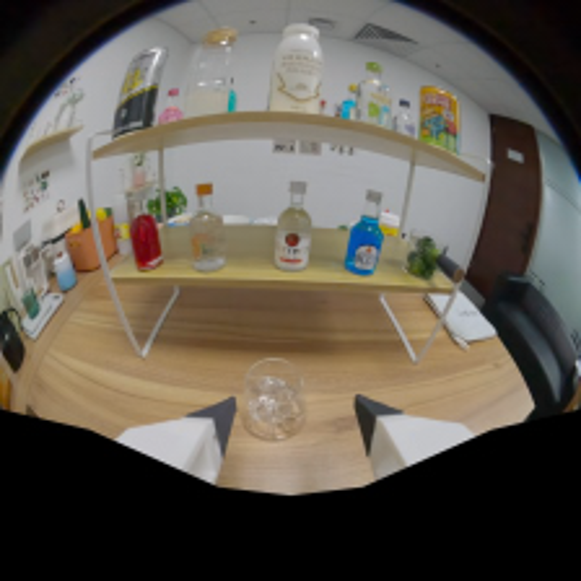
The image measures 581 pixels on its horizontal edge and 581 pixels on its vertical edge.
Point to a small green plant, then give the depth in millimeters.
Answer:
(424, 258), 255 millimeters

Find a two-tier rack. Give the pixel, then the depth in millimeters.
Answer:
(278, 276), 247 millimeters

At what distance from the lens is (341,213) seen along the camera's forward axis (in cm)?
202.2

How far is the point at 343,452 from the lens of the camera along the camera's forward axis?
22.3cm

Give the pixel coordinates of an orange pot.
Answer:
[86, 245]

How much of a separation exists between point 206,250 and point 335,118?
18.5 cm

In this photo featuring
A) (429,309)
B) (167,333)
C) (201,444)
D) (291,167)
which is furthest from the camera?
(291,167)

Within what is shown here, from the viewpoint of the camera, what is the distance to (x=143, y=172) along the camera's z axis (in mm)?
1076

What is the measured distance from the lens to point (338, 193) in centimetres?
190.5

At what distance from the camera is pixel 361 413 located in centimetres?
11.0

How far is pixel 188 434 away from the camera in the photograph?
7.4 cm

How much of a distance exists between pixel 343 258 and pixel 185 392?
29.5cm

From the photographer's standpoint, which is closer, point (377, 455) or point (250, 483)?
point (377, 455)

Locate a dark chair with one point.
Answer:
[540,341]

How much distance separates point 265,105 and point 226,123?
75.68 inches

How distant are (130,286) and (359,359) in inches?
21.95

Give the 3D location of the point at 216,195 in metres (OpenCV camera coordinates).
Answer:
(-0.674, -0.877, 1.856)

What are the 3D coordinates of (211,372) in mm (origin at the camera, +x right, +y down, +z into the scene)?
(-120, 122, 315)

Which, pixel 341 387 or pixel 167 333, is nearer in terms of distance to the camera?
pixel 341 387

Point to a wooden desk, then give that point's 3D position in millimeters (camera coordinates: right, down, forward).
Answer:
[156,369], at (-213, 124, 300)

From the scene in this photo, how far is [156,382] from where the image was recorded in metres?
0.28

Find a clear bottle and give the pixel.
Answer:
(206, 229)

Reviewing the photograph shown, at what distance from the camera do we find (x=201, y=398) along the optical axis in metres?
0.27
